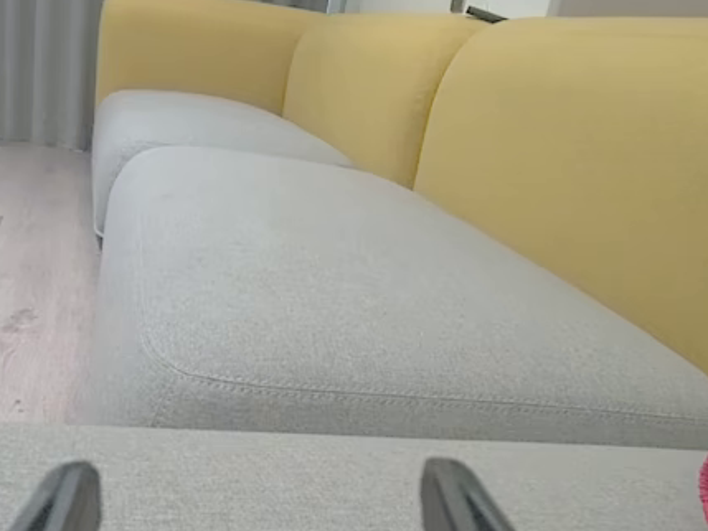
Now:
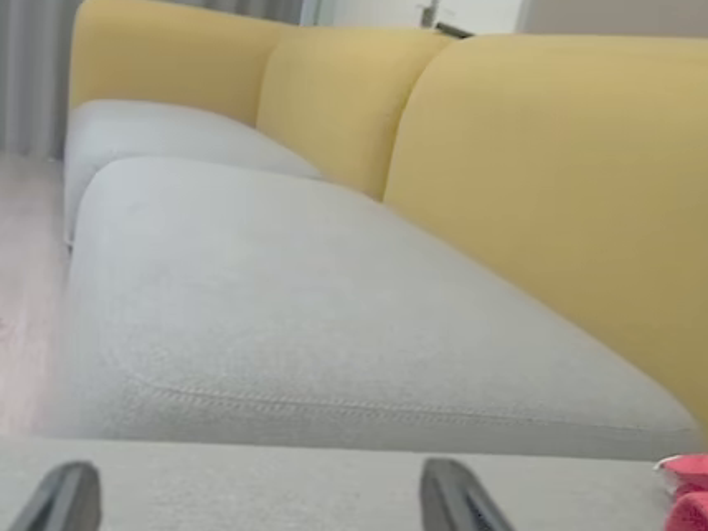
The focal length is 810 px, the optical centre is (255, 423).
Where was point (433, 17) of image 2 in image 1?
[463, 1]
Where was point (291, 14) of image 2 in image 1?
[318, 1]
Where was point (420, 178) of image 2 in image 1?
[452, 166]
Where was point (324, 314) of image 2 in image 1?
[361, 301]
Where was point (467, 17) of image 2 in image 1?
[499, 1]
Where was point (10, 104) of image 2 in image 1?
[37, 96]
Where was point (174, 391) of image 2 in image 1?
[212, 380]
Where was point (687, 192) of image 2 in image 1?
out of view
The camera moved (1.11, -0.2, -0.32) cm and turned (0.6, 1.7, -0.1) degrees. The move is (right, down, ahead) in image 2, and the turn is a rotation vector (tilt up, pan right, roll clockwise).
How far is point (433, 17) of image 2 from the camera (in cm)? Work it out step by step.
Match in image 1: (463, 1)
Lens distortion: small
Without the rotation = (463, 1) rotated by (-0.6, -1.7, 0.1) degrees = (437, 15)
Shift in x = 437 - 433 = 4 px, too small to triangulate
Depth ≈ 217.4 cm
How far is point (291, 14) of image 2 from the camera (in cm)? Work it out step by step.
Match in image 1: (318, 1)
Lens distortion: small
Without the rotation = (318, 1) rotated by (-0.6, -1.7, 0.1) degrees = (294, 13)
Shift in x = 294 - 291 = 3 px, too small to triangulate
Depth ≈ 338.6 cm
